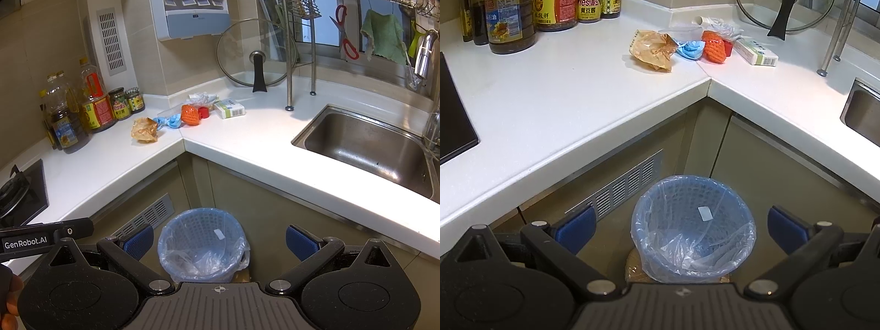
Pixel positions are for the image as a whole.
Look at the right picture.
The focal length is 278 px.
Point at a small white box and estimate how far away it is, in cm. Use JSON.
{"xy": [756, 52], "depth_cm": 57.9}
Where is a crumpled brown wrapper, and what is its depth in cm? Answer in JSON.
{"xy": [652, 50], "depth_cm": 45.5}
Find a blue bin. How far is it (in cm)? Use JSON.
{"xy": [694, 224], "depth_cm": 68.3}
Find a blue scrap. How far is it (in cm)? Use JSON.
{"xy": [690, 49], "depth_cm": 52.8}
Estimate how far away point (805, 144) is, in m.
0.43
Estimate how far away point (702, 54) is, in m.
0.58
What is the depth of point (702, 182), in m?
0.63
